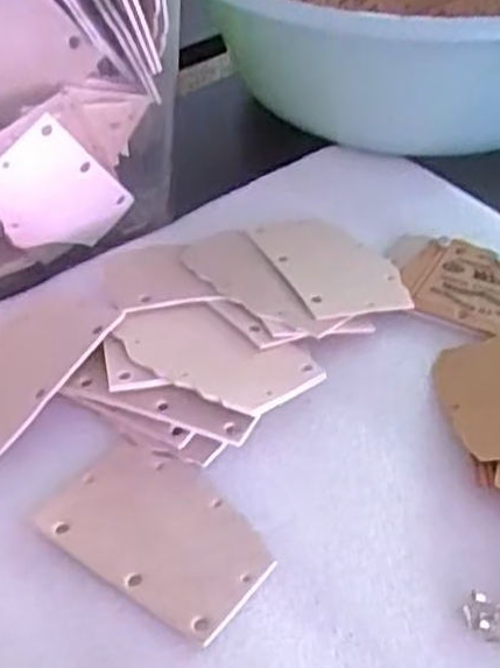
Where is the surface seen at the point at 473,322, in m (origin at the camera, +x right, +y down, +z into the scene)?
(0.100, -0.005, 0.368)

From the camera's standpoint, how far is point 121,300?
365mm

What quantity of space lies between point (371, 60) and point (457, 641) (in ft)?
0.887

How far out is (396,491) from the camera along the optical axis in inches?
12.11

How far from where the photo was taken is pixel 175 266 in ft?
1.254

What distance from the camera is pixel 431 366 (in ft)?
1.159

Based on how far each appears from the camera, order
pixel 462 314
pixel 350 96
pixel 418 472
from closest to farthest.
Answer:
pixel 418 472 < pixel 462 314 < pixel 350 96

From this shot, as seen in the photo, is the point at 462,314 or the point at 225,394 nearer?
the point at 225,394

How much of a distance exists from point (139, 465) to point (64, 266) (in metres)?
0.139

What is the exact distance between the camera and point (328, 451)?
324 mm

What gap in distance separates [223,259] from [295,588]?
17.1cm

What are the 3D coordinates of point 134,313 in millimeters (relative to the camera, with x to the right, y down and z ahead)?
(-49, -8, 358)

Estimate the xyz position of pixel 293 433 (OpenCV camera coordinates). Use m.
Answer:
(0.018, 0.041, 0.332)

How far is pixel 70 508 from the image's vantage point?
1.012ft

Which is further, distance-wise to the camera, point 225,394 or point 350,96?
point 350,96

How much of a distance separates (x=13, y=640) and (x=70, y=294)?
16.6 cm

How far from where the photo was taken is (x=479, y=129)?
449 mm

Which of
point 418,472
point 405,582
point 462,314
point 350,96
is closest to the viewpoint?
point 405,582

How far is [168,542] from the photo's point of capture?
0.294 m

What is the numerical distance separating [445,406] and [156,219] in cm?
19.5

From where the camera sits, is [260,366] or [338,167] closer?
[260,366]

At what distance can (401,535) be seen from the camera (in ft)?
0.960

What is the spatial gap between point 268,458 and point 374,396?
53 mm
